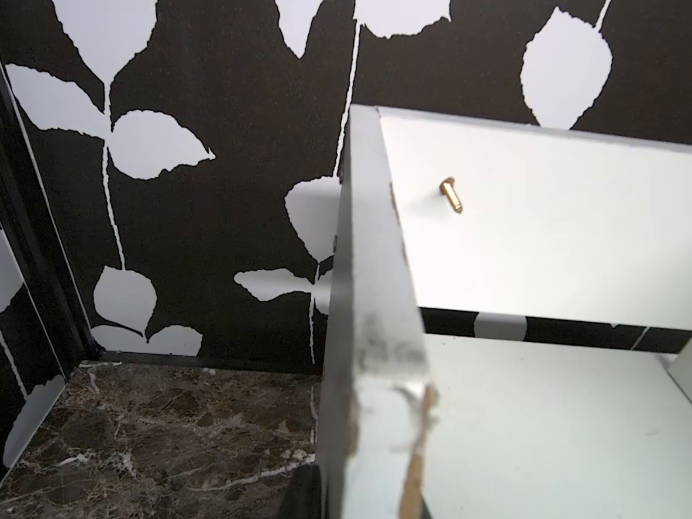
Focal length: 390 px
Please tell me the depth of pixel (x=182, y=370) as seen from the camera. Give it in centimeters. The camera is 48.3 centimeters from pixel (x=182, y=370).
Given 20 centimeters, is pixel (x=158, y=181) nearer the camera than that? no
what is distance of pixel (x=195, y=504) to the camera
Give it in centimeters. Depth: 37.1 centimeters.
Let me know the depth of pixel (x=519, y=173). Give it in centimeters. Close to 14.6 centimeters.
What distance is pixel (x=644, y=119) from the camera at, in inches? Somewhere near 14.2 inches.
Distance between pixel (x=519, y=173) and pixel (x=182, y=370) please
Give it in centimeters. Just about 45.4 centimeters.
